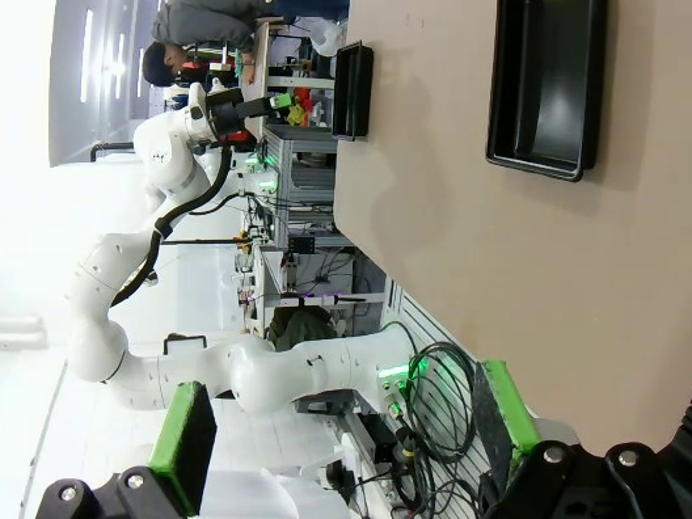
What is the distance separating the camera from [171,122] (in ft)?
2.90

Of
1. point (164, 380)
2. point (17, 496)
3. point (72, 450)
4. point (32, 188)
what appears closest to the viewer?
point (164, 380)

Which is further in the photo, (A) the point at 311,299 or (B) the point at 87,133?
(B) the point at 87,133

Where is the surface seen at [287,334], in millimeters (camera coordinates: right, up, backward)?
(-372, -479, -2980)

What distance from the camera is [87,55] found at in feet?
14.21

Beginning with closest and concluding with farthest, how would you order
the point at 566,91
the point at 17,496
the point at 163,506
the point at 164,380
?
the point at 163,506, the point at 566,91, the point at 164,380, the point at 17,496

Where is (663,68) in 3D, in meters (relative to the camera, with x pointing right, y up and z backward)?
(0.233, 0.141, -0.275)

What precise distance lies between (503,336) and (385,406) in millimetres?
594

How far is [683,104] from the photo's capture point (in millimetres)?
263

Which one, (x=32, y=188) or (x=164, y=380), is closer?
(x=164, y=380)

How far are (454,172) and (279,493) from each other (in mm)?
900

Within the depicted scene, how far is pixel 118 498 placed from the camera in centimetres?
9.0

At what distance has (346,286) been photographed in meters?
3.73

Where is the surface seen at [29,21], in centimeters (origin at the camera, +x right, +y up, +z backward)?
(-272.8, 201.5, -305.4)

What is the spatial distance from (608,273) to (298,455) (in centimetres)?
336.5

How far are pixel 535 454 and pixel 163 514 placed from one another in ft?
0.27

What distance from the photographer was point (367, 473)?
116.4 cm

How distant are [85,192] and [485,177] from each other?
4.10 metres

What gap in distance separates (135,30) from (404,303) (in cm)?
731.0

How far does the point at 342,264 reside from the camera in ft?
11.97

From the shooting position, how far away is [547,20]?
0.39 meters

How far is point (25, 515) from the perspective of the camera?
7.237 feet
